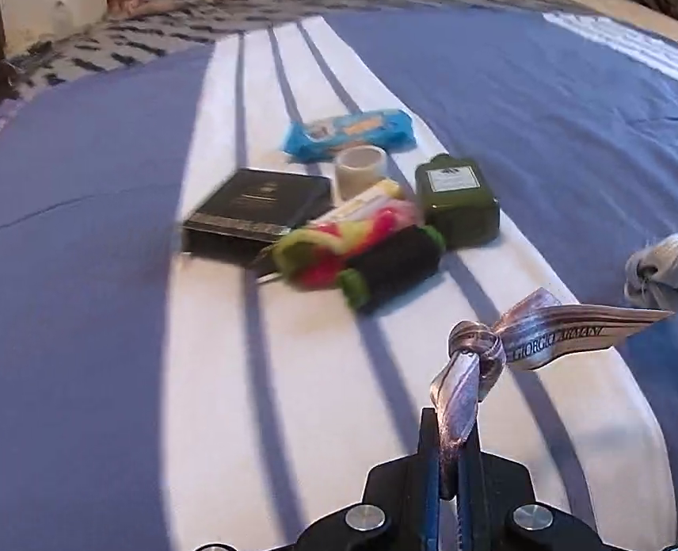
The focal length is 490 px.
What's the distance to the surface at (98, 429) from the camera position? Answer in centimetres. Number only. 19.6
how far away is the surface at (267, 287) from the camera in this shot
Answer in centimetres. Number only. 25.3
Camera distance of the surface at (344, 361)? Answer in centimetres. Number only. 20.6
